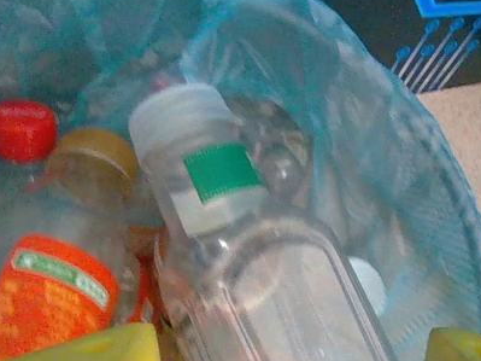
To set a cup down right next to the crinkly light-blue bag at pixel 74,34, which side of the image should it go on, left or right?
Left
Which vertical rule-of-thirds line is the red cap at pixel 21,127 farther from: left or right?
Right
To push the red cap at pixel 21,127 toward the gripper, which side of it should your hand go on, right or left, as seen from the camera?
Left
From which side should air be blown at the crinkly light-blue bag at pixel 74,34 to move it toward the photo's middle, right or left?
Left
